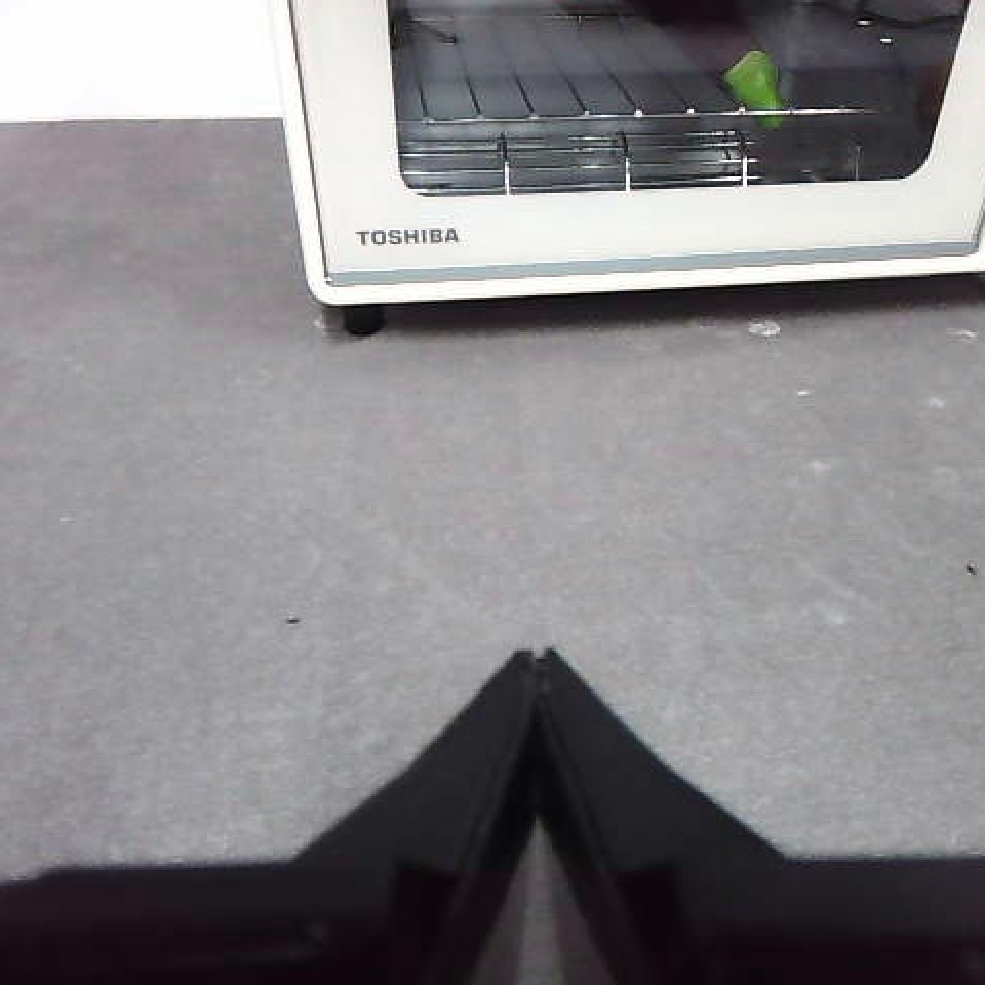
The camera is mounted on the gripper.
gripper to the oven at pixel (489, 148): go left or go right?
Left, as far as I can tell.
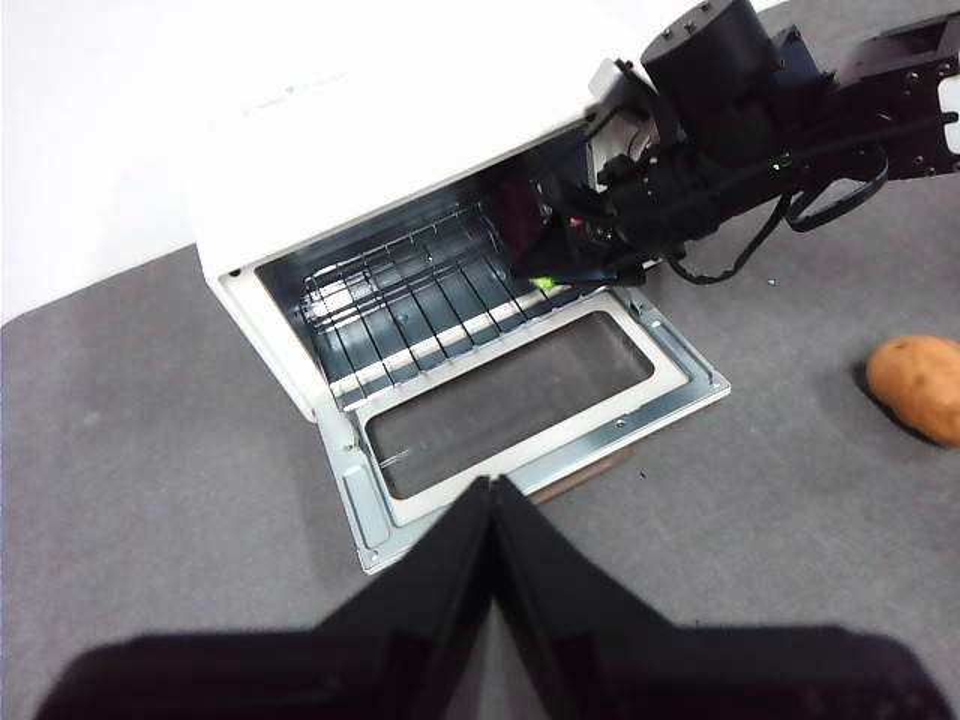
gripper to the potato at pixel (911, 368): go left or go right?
Right, as far as I can tell.
